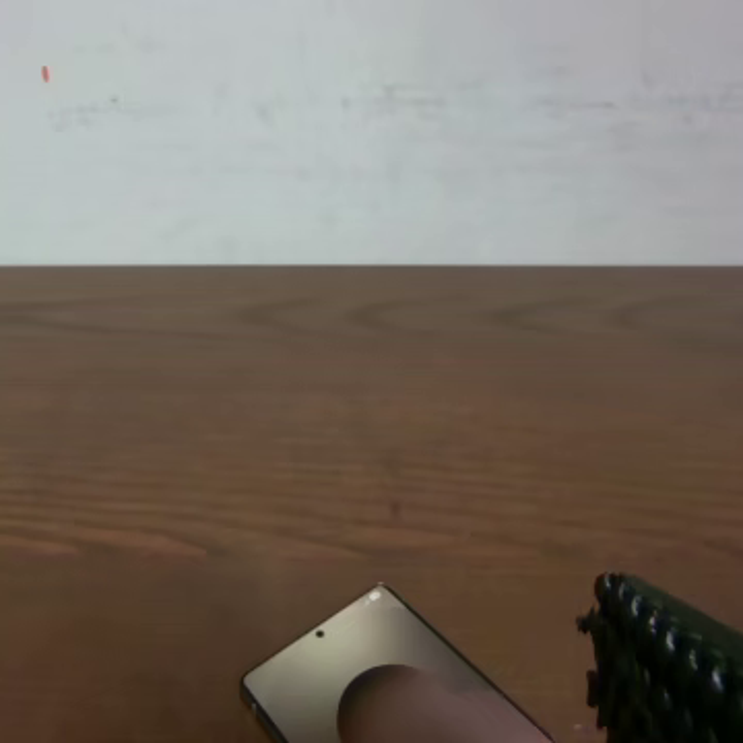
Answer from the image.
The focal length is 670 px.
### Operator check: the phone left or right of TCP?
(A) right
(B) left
(A)

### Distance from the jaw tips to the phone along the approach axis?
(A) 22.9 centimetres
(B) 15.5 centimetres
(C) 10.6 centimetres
(C)

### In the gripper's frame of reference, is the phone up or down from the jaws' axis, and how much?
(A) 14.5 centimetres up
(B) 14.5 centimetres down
(B)

